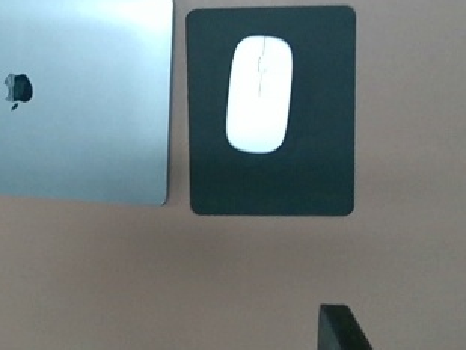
### Grasp planning: width of the white mouse near column 261, row 71, in cm? No need to be exact. Return JSON.
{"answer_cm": 6}

### how big is the white mouse near column 261, row 71 lengthwise
Answer in cm. No need to be exact. Return JSON.
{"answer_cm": 12}

